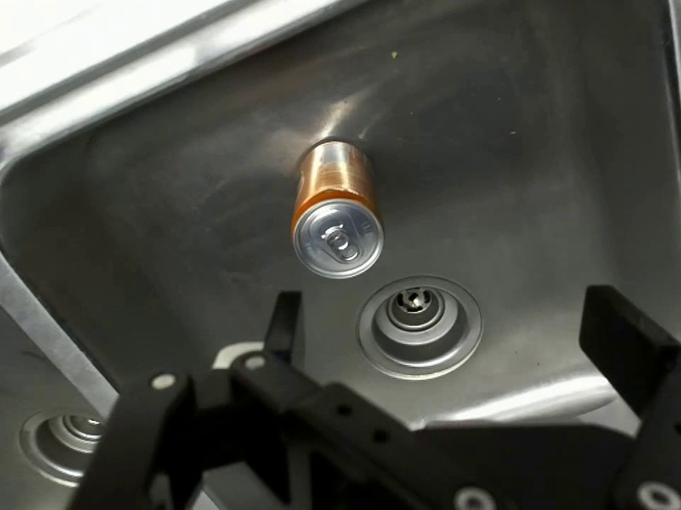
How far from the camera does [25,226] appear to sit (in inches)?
11.23

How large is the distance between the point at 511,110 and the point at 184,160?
24.3 cm

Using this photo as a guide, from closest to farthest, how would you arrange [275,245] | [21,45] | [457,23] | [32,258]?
[21,45]
[32,258]
[457,23]
[275,245]

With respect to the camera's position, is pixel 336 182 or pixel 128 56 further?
pixel 336 182

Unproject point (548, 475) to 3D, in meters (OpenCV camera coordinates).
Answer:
(0.034, 0.036, 0.085)

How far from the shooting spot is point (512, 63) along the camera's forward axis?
359mm

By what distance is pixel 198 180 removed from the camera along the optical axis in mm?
397

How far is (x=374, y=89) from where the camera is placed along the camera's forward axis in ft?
1.207

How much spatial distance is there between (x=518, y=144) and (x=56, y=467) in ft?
1.885

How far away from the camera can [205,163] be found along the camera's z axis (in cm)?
39.0

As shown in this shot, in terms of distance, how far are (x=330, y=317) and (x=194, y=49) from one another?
0.281m

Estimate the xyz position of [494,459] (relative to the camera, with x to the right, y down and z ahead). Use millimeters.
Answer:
(26, 35, 89)

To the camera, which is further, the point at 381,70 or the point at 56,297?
the point at 381,70

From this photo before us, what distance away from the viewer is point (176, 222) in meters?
0.410

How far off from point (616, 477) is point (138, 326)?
358 mm

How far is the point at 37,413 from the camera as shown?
0.527m

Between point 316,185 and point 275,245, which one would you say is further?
point 275,245

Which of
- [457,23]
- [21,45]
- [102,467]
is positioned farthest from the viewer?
[457,23]

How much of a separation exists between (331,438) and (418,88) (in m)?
0.324

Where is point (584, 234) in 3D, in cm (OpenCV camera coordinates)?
(19.5, -1.6, 41.5)

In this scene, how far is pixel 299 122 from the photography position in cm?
37.8

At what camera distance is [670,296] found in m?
0.340

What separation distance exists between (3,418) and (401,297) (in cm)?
41.8
